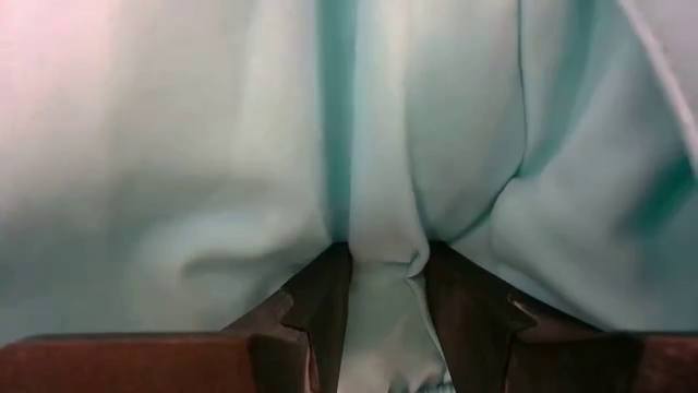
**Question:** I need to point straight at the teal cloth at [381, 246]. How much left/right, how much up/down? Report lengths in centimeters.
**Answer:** 0.2 cm to the left; 0.9 cm up

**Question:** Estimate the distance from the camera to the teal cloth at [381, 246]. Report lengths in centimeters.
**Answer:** 10.0 cm

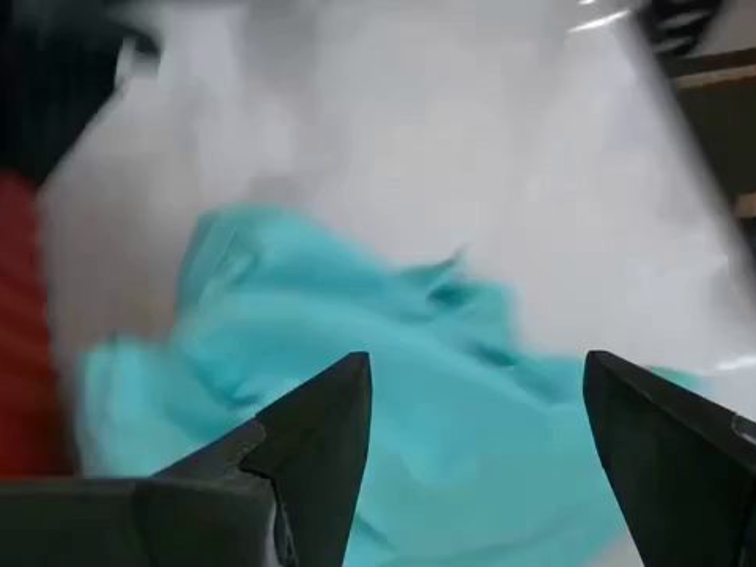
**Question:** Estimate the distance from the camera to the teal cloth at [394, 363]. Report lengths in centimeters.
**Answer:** 26.1 cm

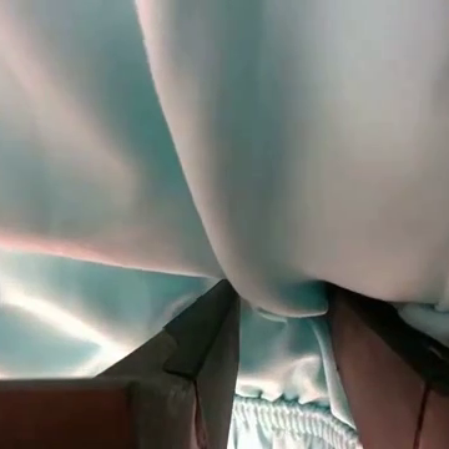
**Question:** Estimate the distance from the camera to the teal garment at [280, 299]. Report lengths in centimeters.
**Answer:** 10.0 cm

